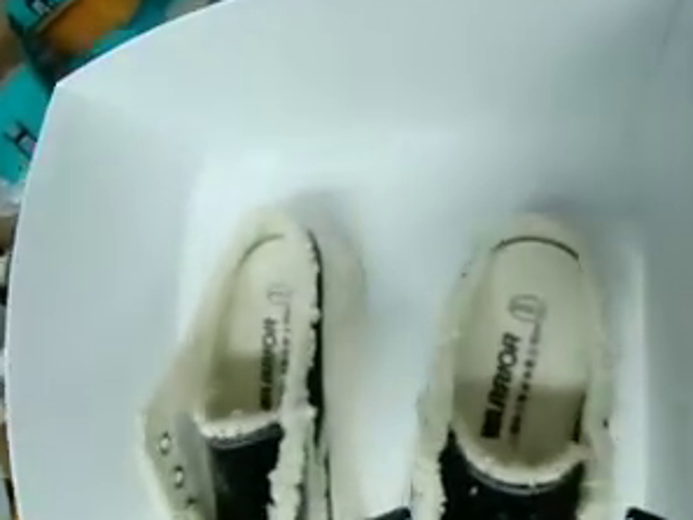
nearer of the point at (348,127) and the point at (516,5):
point at (516,5)
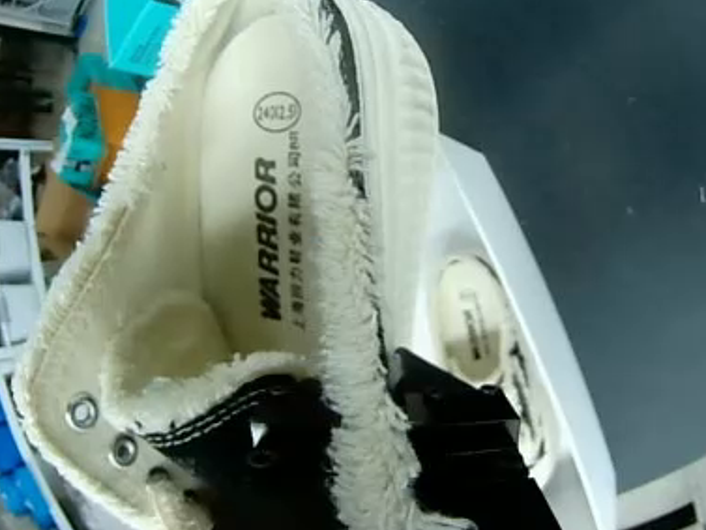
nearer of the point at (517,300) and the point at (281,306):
point at (281,306)
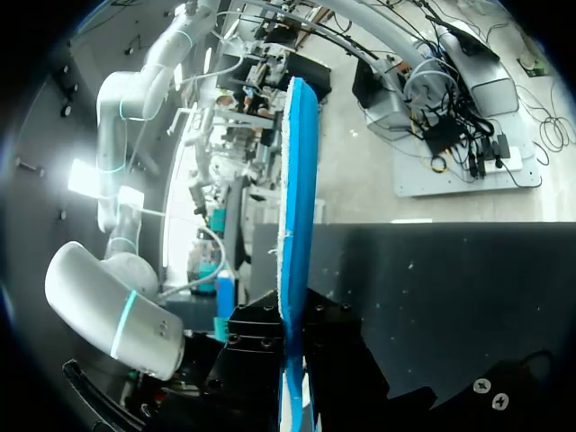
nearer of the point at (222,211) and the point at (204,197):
point at (204,197)
